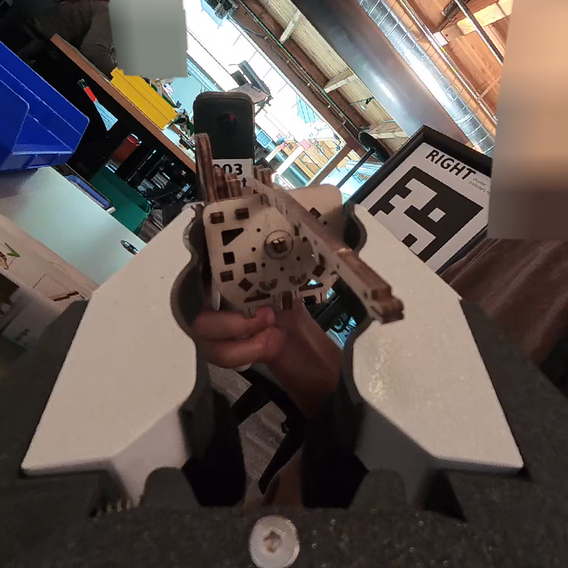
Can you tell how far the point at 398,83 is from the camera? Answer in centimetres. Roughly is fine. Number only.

414

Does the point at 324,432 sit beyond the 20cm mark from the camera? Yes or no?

yes

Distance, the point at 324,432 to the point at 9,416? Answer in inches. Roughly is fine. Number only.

12

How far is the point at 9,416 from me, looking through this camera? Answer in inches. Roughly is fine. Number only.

3

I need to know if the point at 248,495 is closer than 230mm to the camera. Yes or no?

no

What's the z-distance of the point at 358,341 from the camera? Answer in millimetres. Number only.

84

